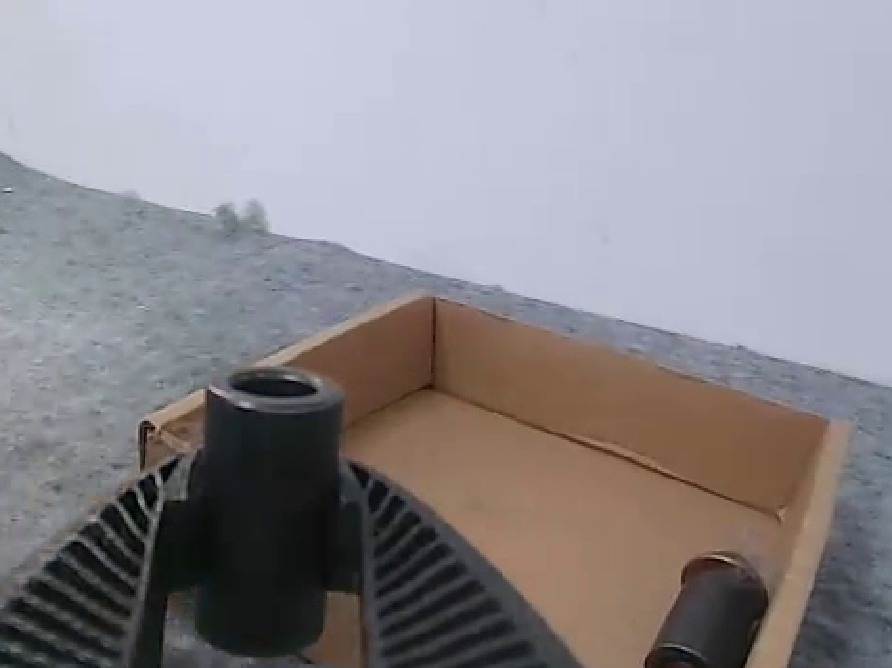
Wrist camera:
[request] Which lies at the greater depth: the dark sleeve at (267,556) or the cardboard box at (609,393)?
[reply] The cardboard box
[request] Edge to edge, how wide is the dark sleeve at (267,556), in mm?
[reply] 19 mm
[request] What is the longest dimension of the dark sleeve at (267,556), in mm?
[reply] 38 mm
